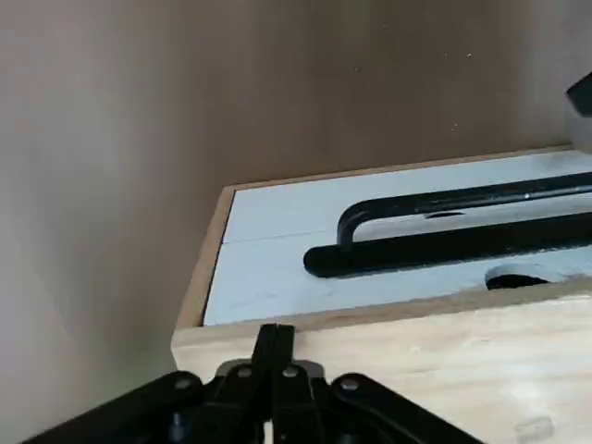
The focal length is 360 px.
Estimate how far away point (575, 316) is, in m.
0.164
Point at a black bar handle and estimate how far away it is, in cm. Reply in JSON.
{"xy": [363, 212], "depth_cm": 19.5}
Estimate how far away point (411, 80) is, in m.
0.311
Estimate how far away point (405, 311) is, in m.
0.164
